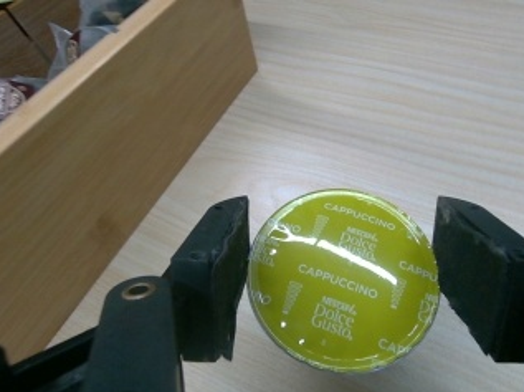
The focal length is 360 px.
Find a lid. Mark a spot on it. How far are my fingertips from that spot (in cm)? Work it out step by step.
Where the fingertips would meet: pixel (338, 219), depth ~ 11.2 cm
Lid: pixel (342, 288), depth ~ 8.3 cm
Ahead = object depth - fingertip depth = 8.3 - 11.2 = -2.9 cm
Right of the fingertips ~ -0.1 cm
Down from the fingertips ~ 1.4 cm
Straight-line distance = sqrt(ahead**2 + right**2 + down**2) = sqrt((-2.9)**2 + (-0.1)**2 + 1.4**2) = 3.2 cm
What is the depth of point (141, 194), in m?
0.18
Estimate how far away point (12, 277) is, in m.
0.13
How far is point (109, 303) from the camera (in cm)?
6.1
